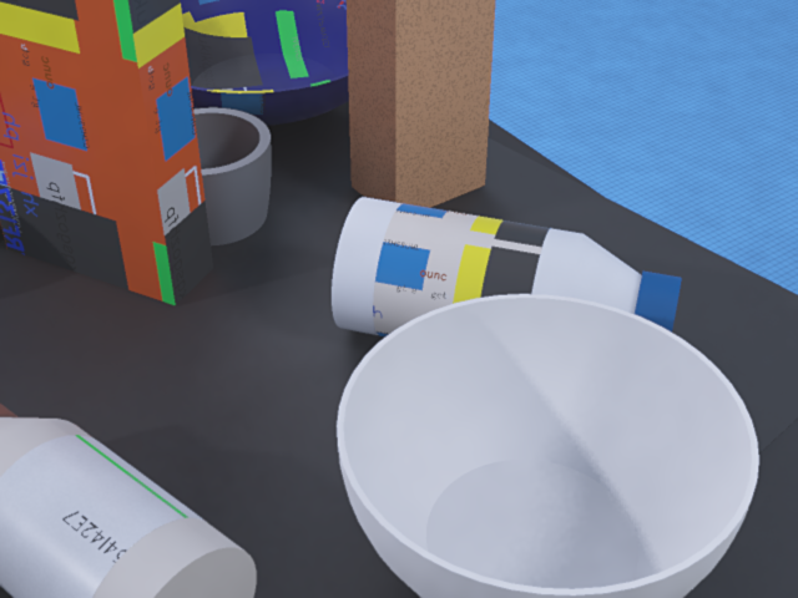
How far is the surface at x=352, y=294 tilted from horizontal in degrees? 78
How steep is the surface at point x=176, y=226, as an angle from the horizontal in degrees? 90
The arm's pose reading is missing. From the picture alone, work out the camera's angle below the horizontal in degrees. 39
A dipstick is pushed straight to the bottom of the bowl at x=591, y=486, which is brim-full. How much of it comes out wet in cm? 4.8
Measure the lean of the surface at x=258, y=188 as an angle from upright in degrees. 6
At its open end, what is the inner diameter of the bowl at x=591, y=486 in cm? 11.0
